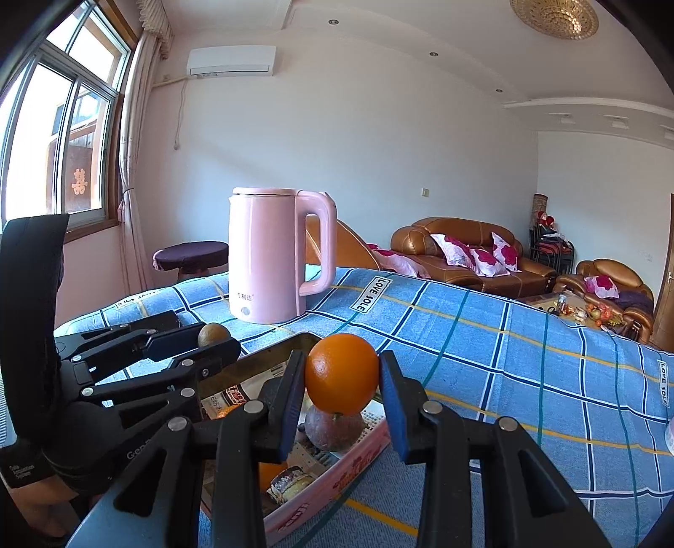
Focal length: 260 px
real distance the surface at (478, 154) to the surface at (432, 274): 6.8 ft
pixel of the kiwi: (213, 334)
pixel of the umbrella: can't see any umbrella
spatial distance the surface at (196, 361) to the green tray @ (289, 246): green tray not found
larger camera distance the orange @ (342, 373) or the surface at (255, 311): the surface at (255, 311)
